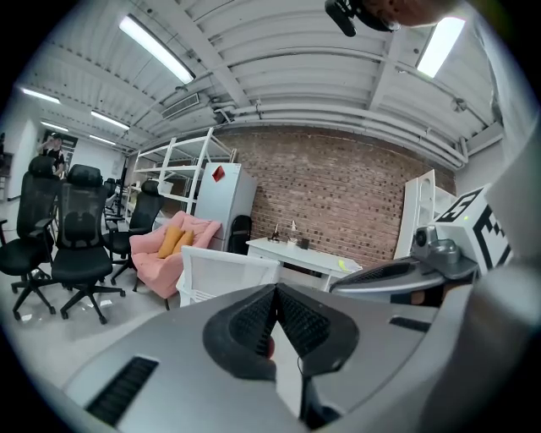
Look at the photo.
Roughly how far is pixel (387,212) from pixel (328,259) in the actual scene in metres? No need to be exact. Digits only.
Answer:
1.1
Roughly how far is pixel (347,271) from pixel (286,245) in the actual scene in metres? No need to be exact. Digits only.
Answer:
0.8
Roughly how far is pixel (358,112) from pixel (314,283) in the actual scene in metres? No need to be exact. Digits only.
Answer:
2.3
